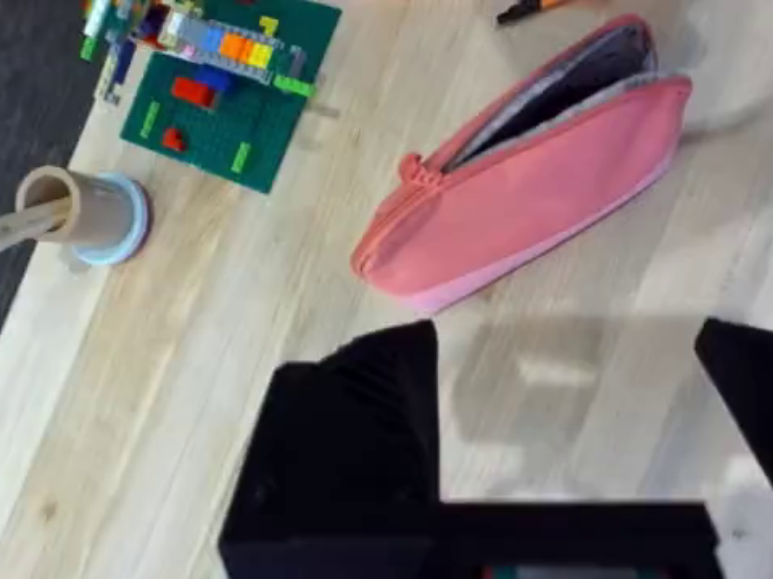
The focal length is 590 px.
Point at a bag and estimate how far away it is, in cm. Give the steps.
Pixel: (566, 147)
Edge pixels: (364, 279), (674, 74)
Span in the image = sqrt((674 - 364)^2 + (279 - 74)^2) = 372 px
Real span ≈ 21.7 cm
Distance = focal length * real span / span in the image = 590 * 21.7 / 372 = 34.4 cm
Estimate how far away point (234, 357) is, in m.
0.467
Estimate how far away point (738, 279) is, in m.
0.377
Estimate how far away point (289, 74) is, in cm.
41.7
